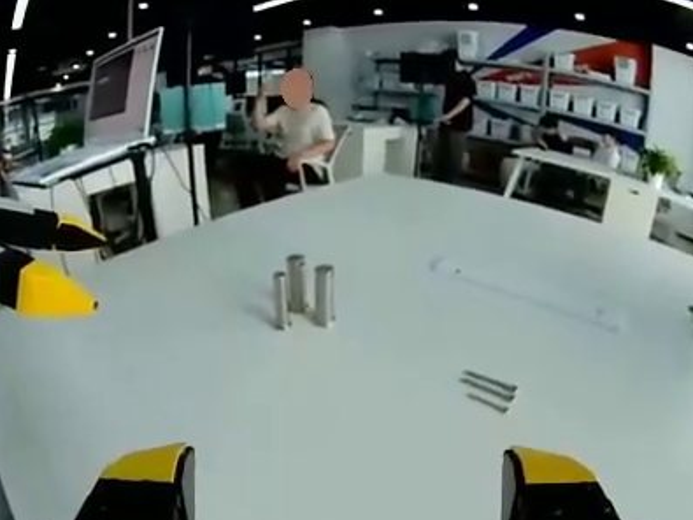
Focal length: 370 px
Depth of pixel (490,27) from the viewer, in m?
4.640 m.
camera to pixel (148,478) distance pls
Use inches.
2.9 in.
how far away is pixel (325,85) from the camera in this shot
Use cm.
604.7 cm.
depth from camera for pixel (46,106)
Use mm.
3335 mm.
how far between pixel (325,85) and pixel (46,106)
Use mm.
4535 mm.
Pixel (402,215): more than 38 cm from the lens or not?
Yep.
